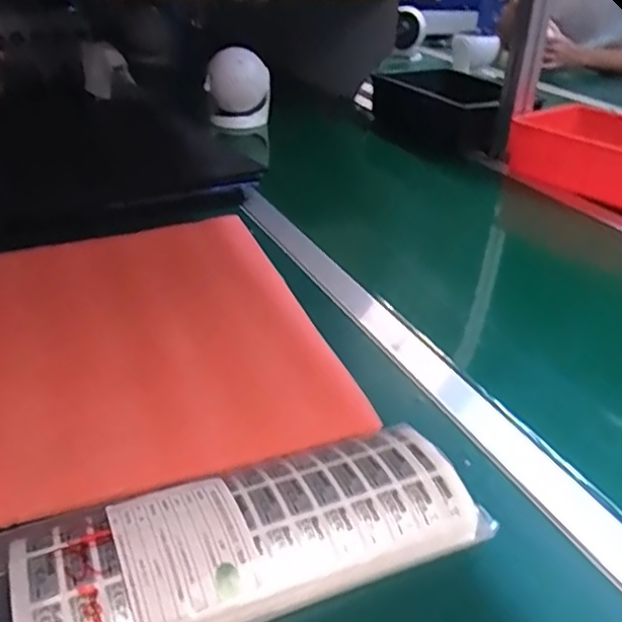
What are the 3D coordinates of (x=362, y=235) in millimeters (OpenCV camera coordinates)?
(114, -169, 1452)

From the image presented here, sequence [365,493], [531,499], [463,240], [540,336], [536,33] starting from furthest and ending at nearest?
[463,240], [540,336], [536,33], [531,499], [365,493]

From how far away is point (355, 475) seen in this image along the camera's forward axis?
433 millimetres

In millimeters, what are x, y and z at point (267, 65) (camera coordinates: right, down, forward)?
(-82, -469, 1241)

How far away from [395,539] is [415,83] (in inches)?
40.93

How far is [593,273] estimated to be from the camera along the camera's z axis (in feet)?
3.760

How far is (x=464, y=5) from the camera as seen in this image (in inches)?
88.14

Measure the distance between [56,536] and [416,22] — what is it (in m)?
1.833

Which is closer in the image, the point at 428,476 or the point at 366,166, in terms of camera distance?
the point at 428,476

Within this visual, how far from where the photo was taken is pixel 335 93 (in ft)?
4.314

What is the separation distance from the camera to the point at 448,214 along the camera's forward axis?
4.483ft

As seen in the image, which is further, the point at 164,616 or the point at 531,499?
the point at 531,499

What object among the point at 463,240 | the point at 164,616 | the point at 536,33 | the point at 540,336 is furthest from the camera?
the point at 463,240

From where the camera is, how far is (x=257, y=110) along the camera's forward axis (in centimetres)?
125.3

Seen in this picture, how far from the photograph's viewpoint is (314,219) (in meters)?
1.442

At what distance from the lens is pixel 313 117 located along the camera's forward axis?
1.337 metres

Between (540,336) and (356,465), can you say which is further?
(540,336)

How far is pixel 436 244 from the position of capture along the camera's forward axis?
4.595ft

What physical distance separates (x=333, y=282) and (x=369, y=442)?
22.27 inches

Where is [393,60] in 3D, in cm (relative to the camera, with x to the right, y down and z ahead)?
(22.8, -69.3, 179.6)

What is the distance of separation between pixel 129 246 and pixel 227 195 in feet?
0.594

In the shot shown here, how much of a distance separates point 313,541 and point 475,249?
1063 mm

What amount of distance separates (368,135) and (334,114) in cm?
8.9
